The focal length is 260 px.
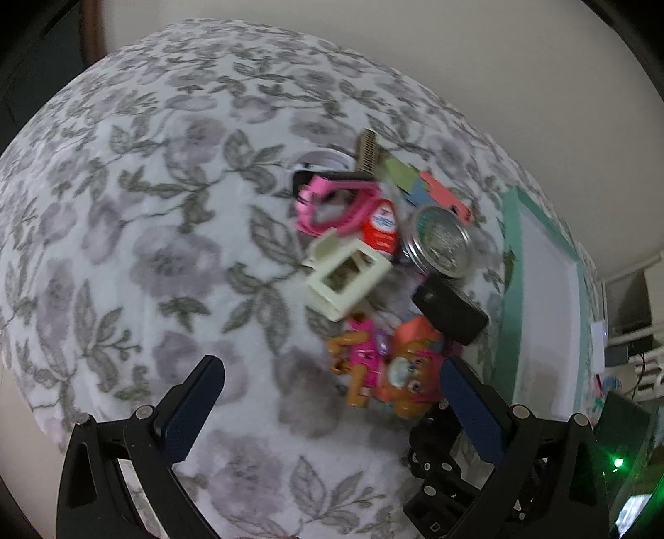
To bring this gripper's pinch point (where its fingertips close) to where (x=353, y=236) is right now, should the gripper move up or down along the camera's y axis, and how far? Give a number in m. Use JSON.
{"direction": "up", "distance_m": 0.074}

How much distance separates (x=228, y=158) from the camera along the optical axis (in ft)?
0.64

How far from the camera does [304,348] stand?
16.9cm

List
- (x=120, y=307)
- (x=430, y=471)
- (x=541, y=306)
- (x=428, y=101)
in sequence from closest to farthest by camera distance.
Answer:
(x=430, y=471)
(x=120, y=307)
(x=541, y=306)
(x=428, y=101)

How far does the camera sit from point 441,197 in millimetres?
223

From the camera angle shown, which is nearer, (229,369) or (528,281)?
(229,369)

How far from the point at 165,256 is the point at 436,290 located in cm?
19.3

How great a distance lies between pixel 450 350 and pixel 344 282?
10.6 cm

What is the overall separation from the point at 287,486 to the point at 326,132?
31.7 cm

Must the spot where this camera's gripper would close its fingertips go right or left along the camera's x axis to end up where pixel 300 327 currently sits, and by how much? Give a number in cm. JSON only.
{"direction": "left", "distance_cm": 2.0}

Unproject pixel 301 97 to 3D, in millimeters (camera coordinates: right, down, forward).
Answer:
(-36, -224, 243)

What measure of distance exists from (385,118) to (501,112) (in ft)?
0.93

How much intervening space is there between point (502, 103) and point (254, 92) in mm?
433

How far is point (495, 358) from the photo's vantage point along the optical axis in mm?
213

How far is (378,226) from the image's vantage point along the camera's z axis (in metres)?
0.19

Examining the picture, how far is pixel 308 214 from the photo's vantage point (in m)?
0.17

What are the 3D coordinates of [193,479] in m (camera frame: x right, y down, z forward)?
(-0.095, 0.134, 0.118)

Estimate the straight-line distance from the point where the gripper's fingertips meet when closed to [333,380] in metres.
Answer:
0.05

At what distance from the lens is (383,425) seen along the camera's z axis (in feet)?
0.55

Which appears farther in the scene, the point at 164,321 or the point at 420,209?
the point at 420,209

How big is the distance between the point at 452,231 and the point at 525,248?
0.18 m

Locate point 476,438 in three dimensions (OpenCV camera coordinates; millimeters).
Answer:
(53, 56, 69)

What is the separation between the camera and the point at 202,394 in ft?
0.28

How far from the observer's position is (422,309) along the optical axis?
16.7 cm

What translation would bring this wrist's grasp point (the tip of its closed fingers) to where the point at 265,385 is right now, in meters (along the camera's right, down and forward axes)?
(-0.043, 0.031, 0.024)

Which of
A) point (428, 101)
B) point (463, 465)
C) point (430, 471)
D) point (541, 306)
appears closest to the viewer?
point (430, 471)

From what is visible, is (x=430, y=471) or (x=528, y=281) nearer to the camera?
(x=430, y=471)
